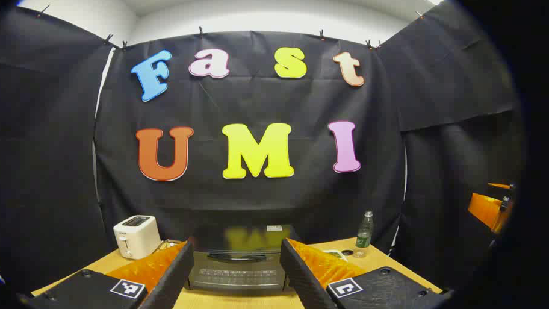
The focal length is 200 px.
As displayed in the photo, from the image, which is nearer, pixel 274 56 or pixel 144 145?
pixel 144 145

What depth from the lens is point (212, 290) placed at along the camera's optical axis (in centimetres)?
36.0

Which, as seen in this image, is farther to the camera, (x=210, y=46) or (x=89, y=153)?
(x=210, y=46)

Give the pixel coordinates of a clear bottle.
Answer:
(364,234)

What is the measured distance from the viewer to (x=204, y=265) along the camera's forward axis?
1.168ft

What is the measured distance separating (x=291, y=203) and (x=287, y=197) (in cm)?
3.7

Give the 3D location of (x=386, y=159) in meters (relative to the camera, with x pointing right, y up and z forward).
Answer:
(0.622, -0.028, 0.934)

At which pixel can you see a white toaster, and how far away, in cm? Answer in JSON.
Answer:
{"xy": [136, 235], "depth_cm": 45.5}

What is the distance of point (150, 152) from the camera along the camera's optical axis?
755 millimetres

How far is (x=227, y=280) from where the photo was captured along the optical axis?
14.55 inches

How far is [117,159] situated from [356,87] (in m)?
1.326

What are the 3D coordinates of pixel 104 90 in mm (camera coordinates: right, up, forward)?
(-899, 424, 682)

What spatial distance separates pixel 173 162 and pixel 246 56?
2.337 feet

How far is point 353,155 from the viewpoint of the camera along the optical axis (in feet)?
2.927

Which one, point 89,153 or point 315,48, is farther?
point 315,48

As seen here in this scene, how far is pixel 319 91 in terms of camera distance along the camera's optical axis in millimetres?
918

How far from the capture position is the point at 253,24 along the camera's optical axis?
933 millimetres

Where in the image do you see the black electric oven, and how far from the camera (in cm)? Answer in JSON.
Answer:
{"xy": [239, 264], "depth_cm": 36.9}

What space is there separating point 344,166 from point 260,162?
1.320 feet

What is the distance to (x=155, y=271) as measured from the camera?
0.250 ft
